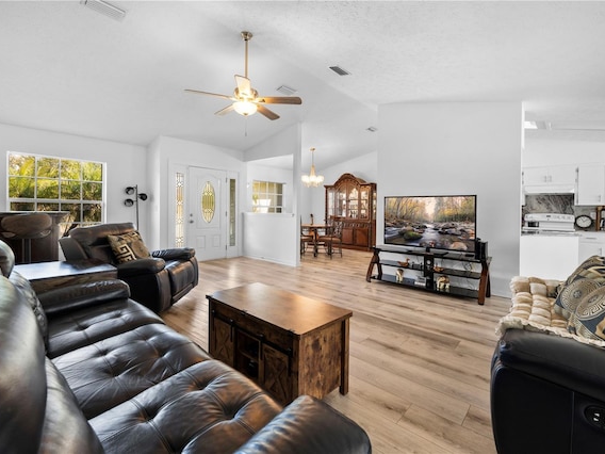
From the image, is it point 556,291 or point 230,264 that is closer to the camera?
point 556,291

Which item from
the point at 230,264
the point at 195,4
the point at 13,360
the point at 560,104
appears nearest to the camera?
the point at 13,360

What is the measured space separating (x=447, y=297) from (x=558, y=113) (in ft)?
9.50

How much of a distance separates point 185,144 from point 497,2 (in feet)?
18.0

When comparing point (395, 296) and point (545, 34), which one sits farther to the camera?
point (395, 296)

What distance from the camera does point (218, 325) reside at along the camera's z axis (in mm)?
2070

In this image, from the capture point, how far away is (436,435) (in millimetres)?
1511

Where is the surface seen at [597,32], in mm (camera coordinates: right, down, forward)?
(2321, -1531, 2331)

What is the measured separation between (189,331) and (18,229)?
224cm

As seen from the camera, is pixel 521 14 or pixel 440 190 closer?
pixel 521 14

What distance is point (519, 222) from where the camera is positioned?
3798 millimetres

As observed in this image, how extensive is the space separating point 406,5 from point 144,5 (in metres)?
2.48

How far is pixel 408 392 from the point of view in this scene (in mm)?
1859

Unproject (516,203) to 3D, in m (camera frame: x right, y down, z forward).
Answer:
(2.74, -0.31, 3.82)

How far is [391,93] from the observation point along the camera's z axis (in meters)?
4.24

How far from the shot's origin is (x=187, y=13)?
3121 mm

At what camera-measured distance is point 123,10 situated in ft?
9.77

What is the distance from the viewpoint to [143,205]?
6325 millimetres

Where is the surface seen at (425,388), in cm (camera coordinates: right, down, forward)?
(78, 102, 190)

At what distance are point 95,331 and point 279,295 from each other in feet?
3.63

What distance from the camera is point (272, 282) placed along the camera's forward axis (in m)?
4.68

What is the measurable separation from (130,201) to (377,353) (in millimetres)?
5665

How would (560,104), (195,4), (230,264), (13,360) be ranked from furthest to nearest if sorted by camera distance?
(230,264)
(560,104)
(195,4)
(13,360)
